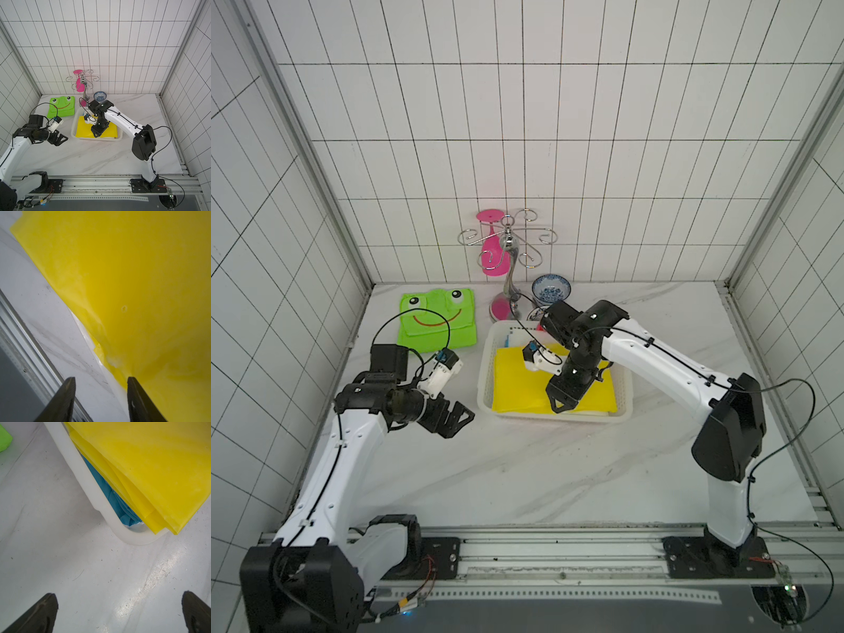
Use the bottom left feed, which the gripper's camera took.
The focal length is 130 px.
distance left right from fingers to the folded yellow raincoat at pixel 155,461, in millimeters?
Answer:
right: 49 mm
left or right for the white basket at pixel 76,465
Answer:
left
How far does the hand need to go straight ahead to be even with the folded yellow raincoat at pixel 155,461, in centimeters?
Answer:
around 10.4 cm
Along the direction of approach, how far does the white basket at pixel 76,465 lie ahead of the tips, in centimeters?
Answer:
around 9.4 cm
